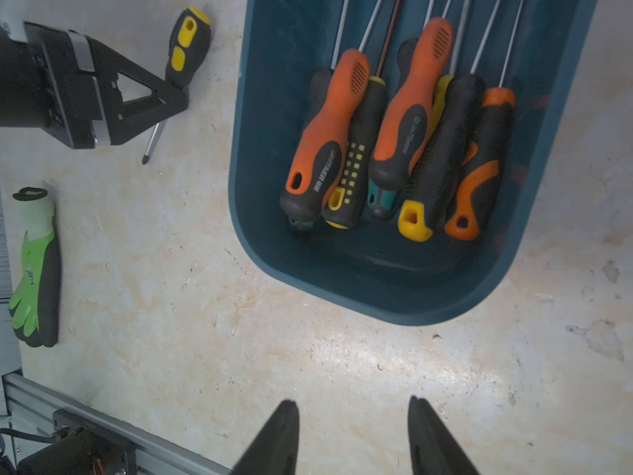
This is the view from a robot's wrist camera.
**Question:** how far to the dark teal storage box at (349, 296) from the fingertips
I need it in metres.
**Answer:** 0.057 metres, roughly.

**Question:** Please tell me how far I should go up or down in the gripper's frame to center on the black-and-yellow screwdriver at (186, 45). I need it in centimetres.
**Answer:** The gripper should go 13.4 centimetres up.

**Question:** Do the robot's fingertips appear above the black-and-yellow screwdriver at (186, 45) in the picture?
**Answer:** No.

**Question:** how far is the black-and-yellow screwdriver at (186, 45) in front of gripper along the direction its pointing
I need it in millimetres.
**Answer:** Close to 217 millimetres.

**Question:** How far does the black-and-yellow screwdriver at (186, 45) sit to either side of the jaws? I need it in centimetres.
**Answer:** About 14.7 centimetres to the left.

